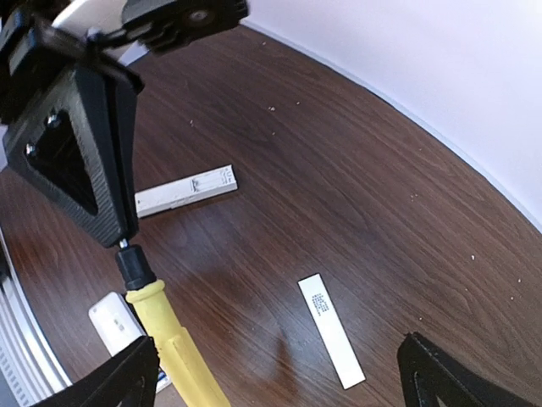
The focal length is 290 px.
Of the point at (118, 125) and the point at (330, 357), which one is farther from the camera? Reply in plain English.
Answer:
Looking at the point at (330, 357) and the point at (118, 125), the one further back is the point at (330, 357).
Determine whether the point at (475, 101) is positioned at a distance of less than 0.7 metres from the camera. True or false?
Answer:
true
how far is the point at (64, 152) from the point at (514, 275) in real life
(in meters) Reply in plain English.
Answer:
Measured point to point, the point at (514, 275) and the point at (64, 152) are 0.574 metres apart.
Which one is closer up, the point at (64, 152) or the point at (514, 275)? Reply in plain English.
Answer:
Between the point at (64, 152) and the point at (514, 275), the one closer to the camera is the point at (64, 152).
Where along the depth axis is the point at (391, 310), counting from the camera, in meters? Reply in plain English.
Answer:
In this image, the depth of the point at (391, 310) is roughly 0.337 metres.
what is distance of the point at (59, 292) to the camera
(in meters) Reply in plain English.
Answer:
From where the picture was taken, the point at (59, 292) is about 0.330 metres away.
